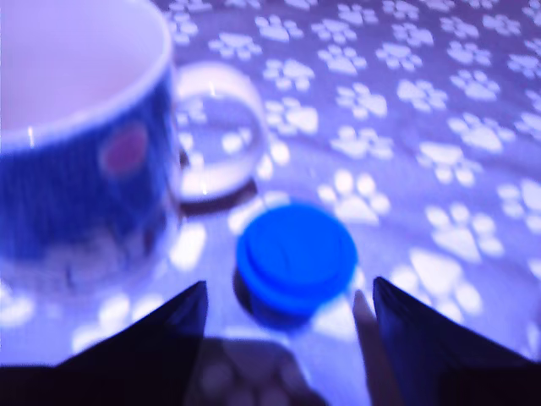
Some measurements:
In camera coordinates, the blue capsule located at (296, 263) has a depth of 108 millimeters.
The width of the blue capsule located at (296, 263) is 35 millimeters.
